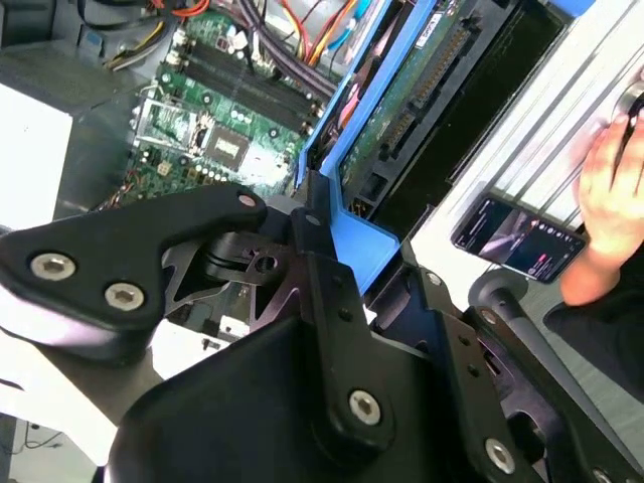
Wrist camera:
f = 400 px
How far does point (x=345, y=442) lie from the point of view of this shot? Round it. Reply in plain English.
Point (x=345, y=442) appears at a camera distance of 2 inches.
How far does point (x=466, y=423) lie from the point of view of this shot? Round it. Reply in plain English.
Point (x=466, y=423) appears at a camera distance of 3 inches.
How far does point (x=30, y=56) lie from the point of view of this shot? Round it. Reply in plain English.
Point (x=30, y=56) appears at a camera distance of 12 inches.
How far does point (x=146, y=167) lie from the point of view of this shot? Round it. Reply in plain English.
Point (x=146, y=167) appears at a camera distance of 17 inches.
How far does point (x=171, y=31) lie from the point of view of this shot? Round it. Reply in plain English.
Point (x=171, y=31) appears at a camera distance of 15 inches.
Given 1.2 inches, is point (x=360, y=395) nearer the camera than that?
nope
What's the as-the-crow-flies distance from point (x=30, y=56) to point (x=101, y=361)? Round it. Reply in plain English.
The segment joining point (x=30, y=56) and point (x=101, y=361) has a length of 14 inches.
